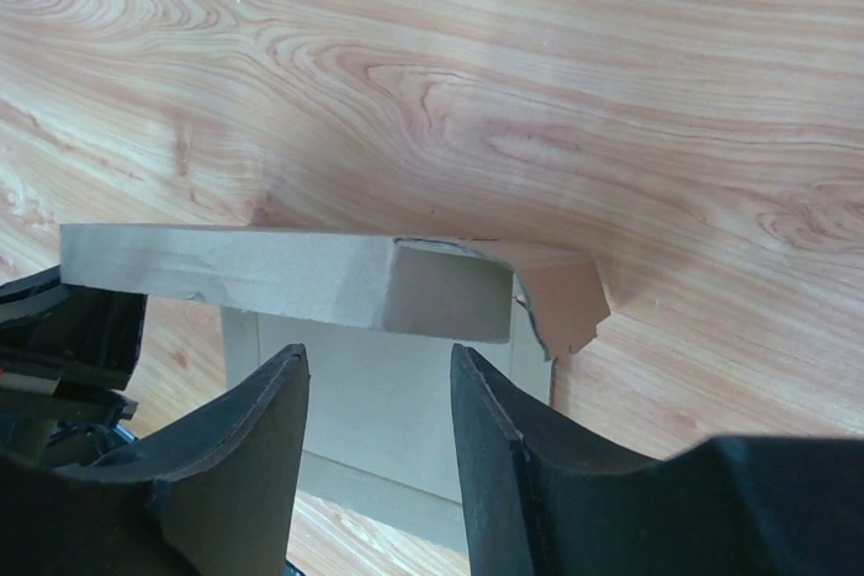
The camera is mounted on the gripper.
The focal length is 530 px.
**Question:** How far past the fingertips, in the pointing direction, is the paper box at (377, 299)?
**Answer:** About 26 millimetres

